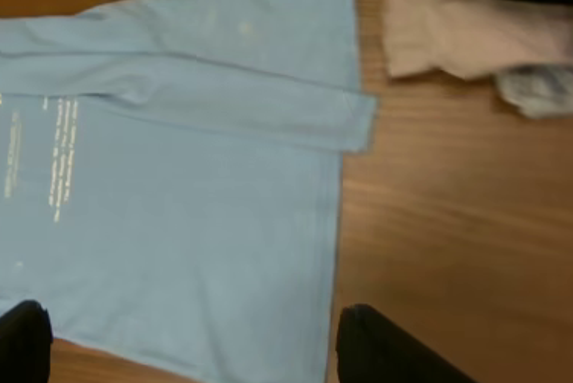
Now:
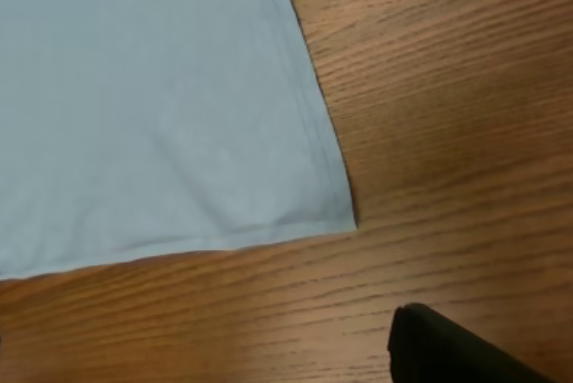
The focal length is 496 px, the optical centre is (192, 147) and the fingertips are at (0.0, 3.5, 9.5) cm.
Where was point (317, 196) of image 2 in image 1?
out of view
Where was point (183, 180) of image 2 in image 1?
[206, 326]
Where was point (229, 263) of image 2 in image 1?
out of view
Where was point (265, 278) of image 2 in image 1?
out of view
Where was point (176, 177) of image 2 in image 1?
[202, 320]
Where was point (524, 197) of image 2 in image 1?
out of view
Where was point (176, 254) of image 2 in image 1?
[177, 374]
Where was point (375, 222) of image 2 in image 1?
out of view
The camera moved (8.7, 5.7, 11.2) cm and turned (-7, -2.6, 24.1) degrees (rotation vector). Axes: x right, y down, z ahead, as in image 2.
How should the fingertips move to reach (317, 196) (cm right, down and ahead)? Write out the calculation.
In image 1: out of view, so can't triangulate
Depth by eye: about 28.6 cm
Right of the camera = (x - centre x) * depth / focal length = (317 - 192) * 28.6 / 496 = 7.2 cm
Down from the camera = (y - centre y) * depth / focal length = (196 - 147) * 28.6 / 496 = 2.8 cm
Offset = (right, down, depth) - fingertips = (7.2, 2.8, 28.6) - (0.0, 3.5, 9.5) = (7.2, -0.7, 19.1) cm
Between the fingers? no
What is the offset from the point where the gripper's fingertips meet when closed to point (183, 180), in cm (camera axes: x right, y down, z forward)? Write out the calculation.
In image 1: (206, 326)
Lens distortion: small
Corrected for the turn = (206, 326) rotated by (7, 2.6, -24.1) degrees = (285, 238)
Shift in x = 285 - 183 = 102 px
Pixels from centre = 285 - 192 = 93 px
Depth = (focal length * move right - pixels from centre * move ahead) / shift = (496 * 8.7 - 93 * 11.2) / 102 = (4315.2 - 1041.6) / 102 = 3273.6 / 102 = 32.1 cm
Right of the camera = (x - centre x) * depth / focal length = (183 - 192) * 32.1 / 496 = -0.6 cm
Down from the camera = (y - centre y) * depth / focal length = (180 - 147) * 32.1 / 496 = 2.1 cm
Offset = (right, down, depth) - fingertips = (-0.6, 2.1, 32.1) - (0.0, 3.5, 9.5) = (-0.6, -1.4, 22.6) cm
Between the fingers? no
